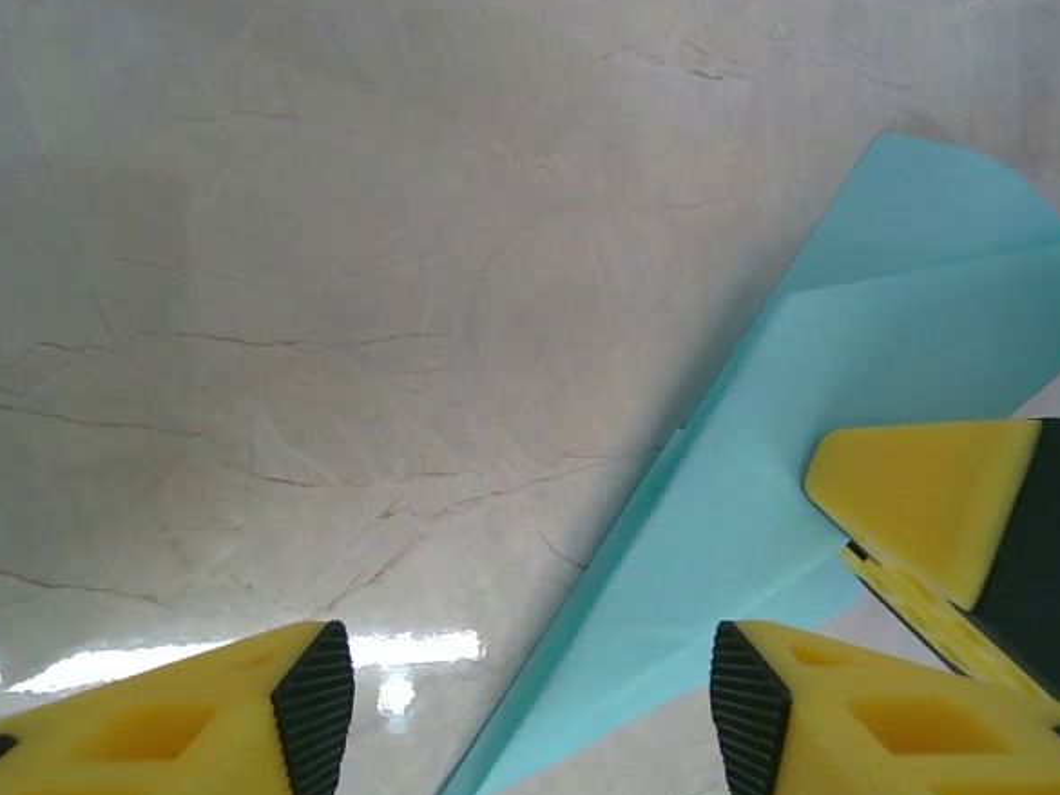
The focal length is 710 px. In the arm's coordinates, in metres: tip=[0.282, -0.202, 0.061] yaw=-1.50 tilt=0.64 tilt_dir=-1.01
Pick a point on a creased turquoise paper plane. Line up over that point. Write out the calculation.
Creased turquoise paper plane: pixel (939, 296)
Spot straight below the gripper: (393, 546)
Offset right in the picture ≈ 0.126 m
Offset up in the picture ≈ 0.043 m
Picture right, in the arm's axes = (cos(yaw), sin(yaw)) = (cos(-1.50), sin(-1.50)) = (0.071, -0.997)
Picture up, in the arm's axes = (-sin(yaw), cos(yaw)) = (0.997, 0.071)
Move = offset right × picture right + offset up × picture up = 0.126 × (0.071, -0.997) + 0.043 × (0.997, 0.071) = (0.052, -0.123) m
Target = tip + move = (0.282, -0.202) + (0.052, -0.123) = (0.334, -0.325) m
Distance to move = √(0.052² + (-0.123)²) = 0.134 m
Lined up before the move (within 0.02 m)? 0.134 ≥ 0.02, so no
